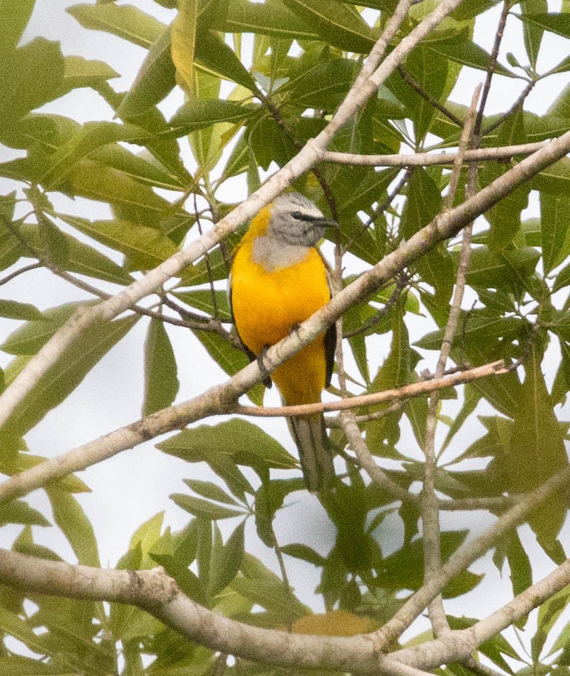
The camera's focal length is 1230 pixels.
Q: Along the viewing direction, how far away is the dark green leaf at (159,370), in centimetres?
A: Looks like 78.1 centimetres.
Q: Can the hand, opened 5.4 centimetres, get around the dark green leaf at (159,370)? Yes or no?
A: Yes.
